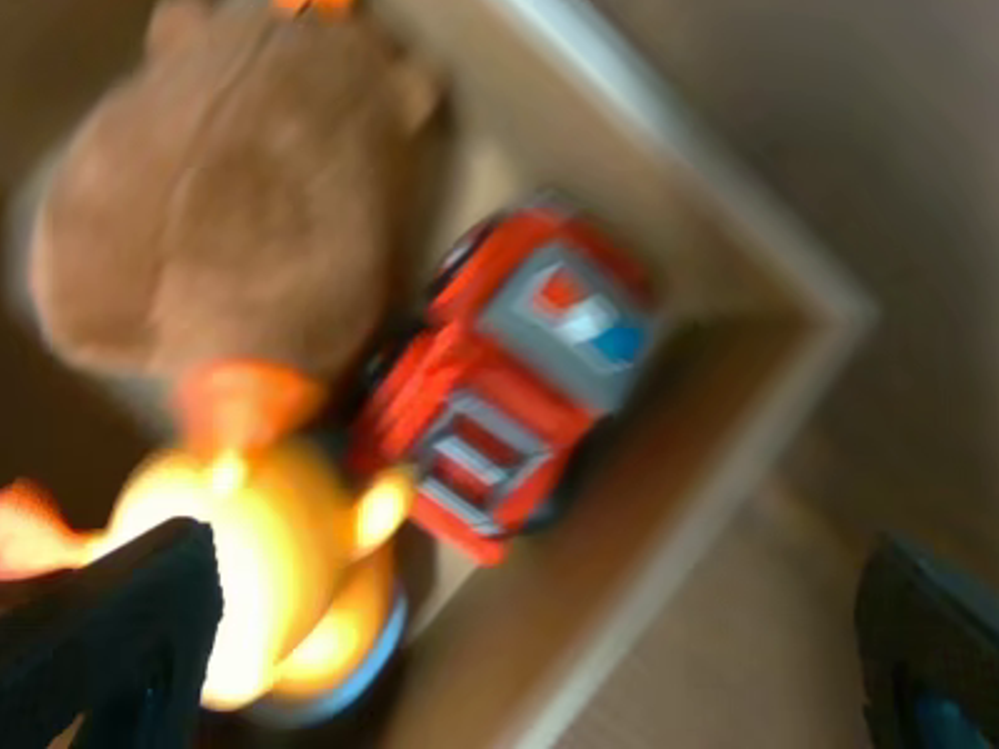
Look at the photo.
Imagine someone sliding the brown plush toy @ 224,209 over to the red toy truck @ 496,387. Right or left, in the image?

right

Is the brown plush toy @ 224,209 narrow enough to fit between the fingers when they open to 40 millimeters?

no

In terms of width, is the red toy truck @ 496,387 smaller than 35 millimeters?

no

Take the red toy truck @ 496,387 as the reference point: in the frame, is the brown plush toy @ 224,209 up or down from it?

up

